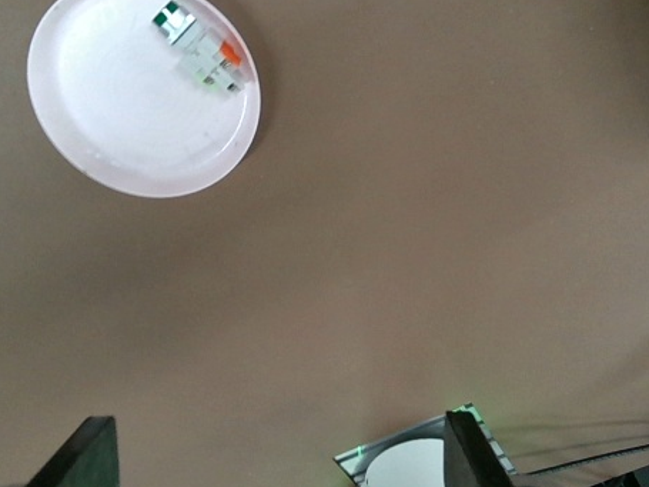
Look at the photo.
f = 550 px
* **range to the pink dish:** 46.9cm
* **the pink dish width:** 18.7cm
